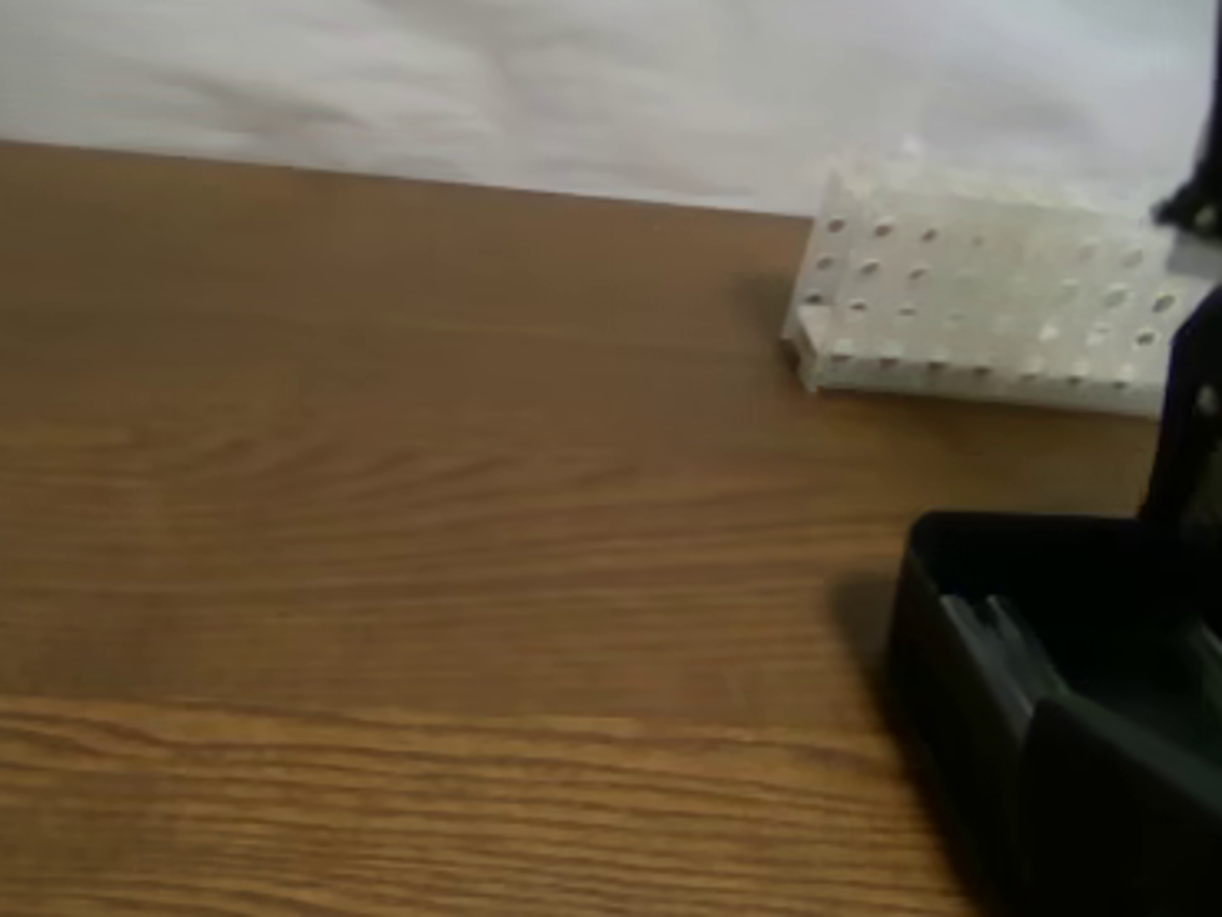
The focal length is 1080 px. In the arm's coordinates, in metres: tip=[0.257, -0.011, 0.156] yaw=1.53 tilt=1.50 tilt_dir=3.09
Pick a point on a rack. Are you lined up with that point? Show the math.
Rack: at (984, 290)
Spot straight below the gripper: below the picture
Offset right in the picture ~ 0.220 m
Offset up in the picture ~ 0.356 m
Picture right, in the arm's axes = (cos(yaw), sin(yaw)) = (cos(1.53), sin(1.53)) = (0.041, 0.999)
Picture up, in the arm's axes = (-sin(yaw), cos(yaw)) = (-0.999, 0.041)
Move = offset right * picture right + offset up * picture up = 0.220 * (0.041, 0.999) + 0.356 * (-0.999, 0.041) = (-0.347, 0.234) m
Target = tip + move = (0.257, -0.011) + (-0.347, 0.234) = (-0.090, 0.223) m
Distance to move = sqrt((-0.347)**2 + 0.234**2) = 0.419 m
Lined up (within 0.02 m)? 0.419 >= 0.02, so no
